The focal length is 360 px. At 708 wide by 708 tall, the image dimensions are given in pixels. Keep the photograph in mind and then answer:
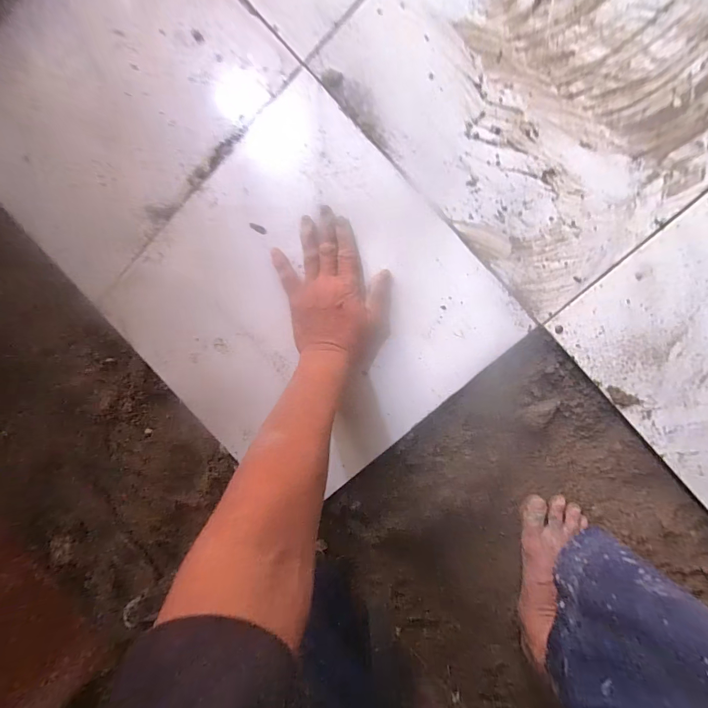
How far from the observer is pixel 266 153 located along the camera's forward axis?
0.42 metres

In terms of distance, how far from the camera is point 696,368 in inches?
15.46

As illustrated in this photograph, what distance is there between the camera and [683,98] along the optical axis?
0.36 meters

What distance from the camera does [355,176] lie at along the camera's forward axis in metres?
0.41

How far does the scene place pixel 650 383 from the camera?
40.0 cm

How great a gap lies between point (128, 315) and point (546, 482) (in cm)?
58.0

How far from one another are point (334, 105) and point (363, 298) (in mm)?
220

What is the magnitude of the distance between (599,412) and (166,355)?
542 mm

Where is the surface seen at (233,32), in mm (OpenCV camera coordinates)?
(-139, -371, 416)

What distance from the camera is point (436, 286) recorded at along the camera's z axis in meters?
0.42

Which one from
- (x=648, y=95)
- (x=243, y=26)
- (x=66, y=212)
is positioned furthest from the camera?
(x=66, y=212)

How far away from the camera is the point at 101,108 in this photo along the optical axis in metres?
0.45

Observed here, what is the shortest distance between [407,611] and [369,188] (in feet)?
1.87

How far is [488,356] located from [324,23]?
41.6 cm

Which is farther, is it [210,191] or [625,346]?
[210,191]

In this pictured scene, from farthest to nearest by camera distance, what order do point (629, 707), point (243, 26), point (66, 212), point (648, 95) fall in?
1. point (66, 212)
2. point (243, 26)
3. point (648, 95)
4. point (629, 707)

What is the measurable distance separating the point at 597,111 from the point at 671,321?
23.6cm

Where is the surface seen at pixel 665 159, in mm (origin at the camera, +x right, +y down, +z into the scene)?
(322, -202, 372)

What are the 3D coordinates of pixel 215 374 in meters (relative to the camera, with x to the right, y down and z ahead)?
(-0.177, 0.026, 0.461)

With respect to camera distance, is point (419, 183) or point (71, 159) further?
point (71, 159)

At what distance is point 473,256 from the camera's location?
0.41 metres

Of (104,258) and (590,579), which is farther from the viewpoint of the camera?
(104,258)

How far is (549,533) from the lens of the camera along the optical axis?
1.478 ft
